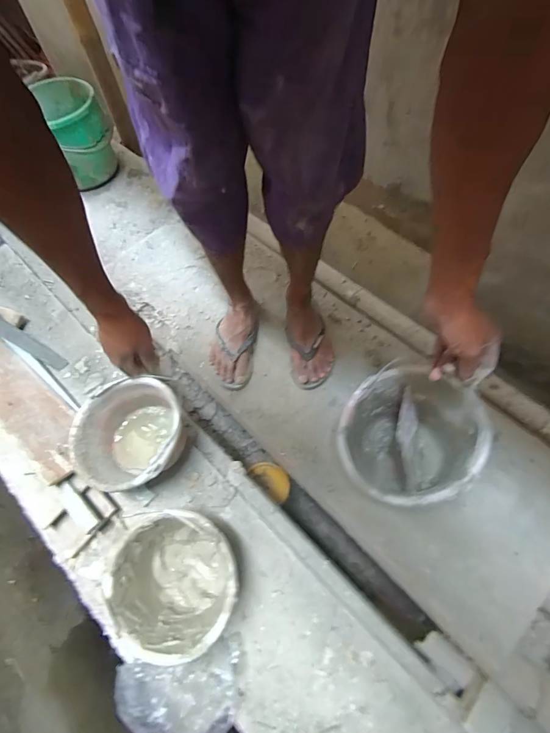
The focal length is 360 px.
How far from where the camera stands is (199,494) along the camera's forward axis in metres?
0.856

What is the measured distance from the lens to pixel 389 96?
811 mm

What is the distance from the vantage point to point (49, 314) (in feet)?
3.590

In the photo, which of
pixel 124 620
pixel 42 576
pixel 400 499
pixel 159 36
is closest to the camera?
pixel 159 36

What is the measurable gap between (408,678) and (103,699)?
0.612 m

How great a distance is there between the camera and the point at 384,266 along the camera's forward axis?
46.41 inches

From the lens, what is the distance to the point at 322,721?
26.93 inches

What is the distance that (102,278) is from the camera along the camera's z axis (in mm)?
454

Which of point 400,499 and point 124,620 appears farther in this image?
point 124,620

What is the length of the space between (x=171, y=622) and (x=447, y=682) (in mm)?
574

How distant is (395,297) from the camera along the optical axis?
3.808 ft

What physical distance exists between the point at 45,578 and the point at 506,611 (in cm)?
99.7

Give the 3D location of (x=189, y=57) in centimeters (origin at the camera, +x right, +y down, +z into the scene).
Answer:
(-9.3, -33.7, 39.6)

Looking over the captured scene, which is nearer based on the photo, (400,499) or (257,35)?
(257,35)

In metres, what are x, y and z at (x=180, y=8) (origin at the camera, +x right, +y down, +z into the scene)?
(-0.094, -0.355, 0.361)

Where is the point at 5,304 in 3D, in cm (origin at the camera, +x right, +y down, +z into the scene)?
(-81.8, -18.8, 110.5)

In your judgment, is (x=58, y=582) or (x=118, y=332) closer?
(x=118, y=332)

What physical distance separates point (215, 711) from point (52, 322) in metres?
1.038

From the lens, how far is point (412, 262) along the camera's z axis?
1125 mm

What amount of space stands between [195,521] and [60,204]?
0.560 m

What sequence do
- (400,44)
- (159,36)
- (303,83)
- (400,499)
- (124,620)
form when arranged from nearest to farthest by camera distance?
(159,36)
(303,83)
(400,499)
(124,620)
(400,44)

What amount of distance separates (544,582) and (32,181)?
3.130 ft

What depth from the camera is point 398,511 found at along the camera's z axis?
2.340 ft
